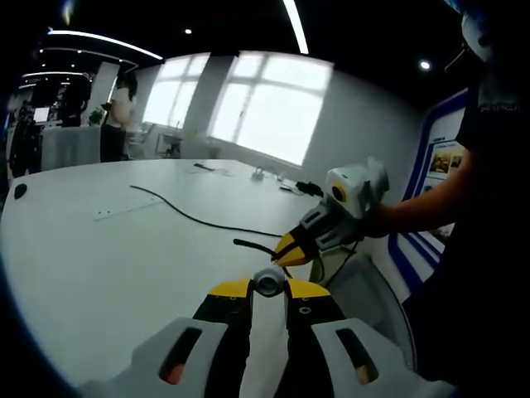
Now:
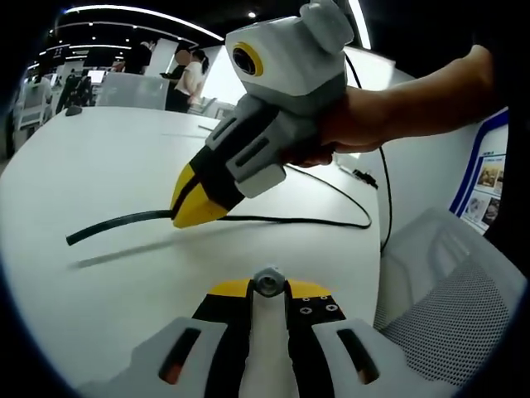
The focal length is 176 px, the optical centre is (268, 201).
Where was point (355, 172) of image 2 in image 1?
[298, 184]
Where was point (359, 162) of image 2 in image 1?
[302, 172]
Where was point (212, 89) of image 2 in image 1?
[152, 112]
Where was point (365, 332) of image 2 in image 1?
on the gripper
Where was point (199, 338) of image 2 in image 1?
on the gripper
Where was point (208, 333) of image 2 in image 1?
on the gripper
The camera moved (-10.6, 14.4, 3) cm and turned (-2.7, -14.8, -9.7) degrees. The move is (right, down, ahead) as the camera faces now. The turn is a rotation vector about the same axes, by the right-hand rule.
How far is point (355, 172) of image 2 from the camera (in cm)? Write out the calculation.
In image 1: (298, 184)
Lens distortion: too large to triangulate
Estimated depth ≈ 159.1 cm
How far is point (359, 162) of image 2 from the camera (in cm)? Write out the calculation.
In image 1: (302, 172)
Lens distortion: too large to triangulate
Estimated depth ≈ 221.0 cm
